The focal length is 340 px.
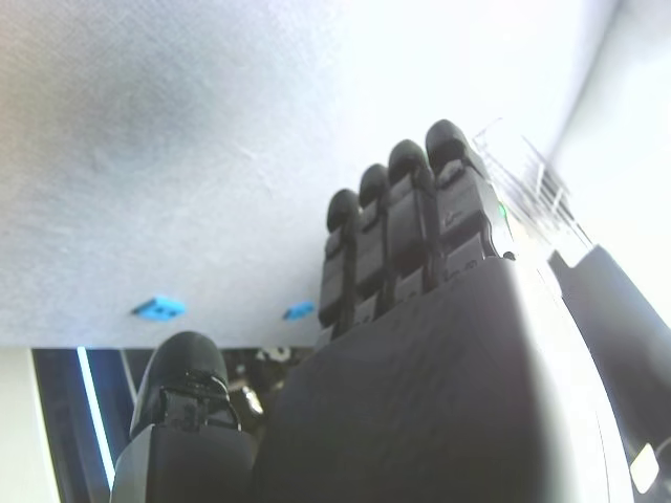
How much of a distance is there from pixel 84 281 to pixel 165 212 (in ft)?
0.304

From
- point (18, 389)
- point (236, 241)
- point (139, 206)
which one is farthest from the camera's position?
point (18, 389)

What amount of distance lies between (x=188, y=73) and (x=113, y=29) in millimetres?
36

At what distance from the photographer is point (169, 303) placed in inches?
13.92

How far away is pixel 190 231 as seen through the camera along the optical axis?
0.279 m

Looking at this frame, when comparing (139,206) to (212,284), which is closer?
(139,206)

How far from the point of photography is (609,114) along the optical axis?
41.2 cm

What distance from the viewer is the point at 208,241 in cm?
30.2

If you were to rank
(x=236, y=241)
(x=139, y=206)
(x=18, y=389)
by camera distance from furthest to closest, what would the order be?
(x=18, y=389) → (x=236, y=241) → (x=139, y=206)

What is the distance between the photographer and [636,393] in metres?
0.603

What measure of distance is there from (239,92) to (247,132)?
3.0 centimetres

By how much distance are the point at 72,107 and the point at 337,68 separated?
14.3 cm

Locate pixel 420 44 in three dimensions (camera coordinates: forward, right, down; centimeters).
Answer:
(23.5, 4.2, -15.3)

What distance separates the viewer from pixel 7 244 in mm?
203

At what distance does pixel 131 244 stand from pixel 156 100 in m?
0.125

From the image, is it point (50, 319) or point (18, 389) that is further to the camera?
point (18, 389)

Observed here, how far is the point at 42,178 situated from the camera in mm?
181

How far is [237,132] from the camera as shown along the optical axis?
8.67 inches

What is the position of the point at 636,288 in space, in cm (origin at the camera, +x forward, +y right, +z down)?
(59.5, 48.4, 3.7)

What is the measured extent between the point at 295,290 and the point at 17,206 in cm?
33.5

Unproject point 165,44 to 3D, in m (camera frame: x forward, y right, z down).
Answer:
(0.158, -0.090, -0.104)

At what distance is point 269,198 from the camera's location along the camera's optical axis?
292 millimetres
